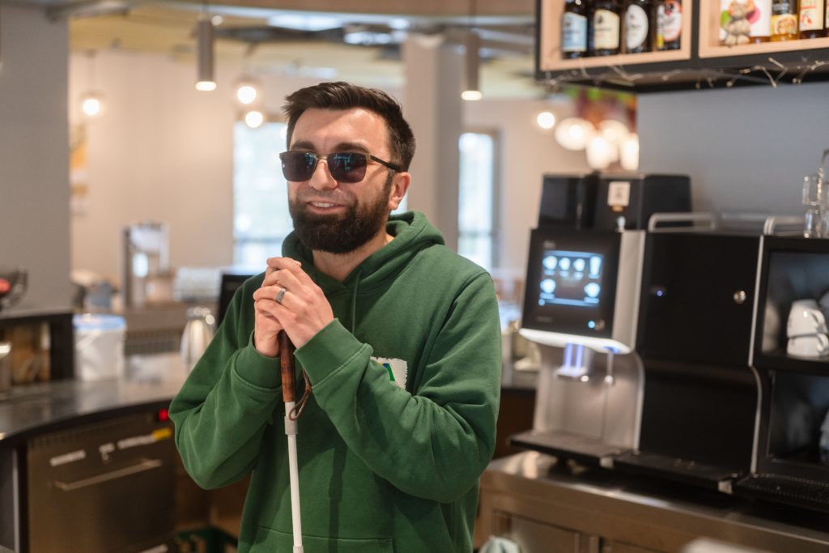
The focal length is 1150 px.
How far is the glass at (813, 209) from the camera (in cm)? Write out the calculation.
Opposite edges: (812, 174), (811, 237)
Real span: about 13.7 cm
Span in the image = sqrt((812 - 811)^2 + (237 - 174)^2) = 63 px
Depth = focal length * real span / span in the image = 1150 * 13.7 / 63 = 250.1 cm
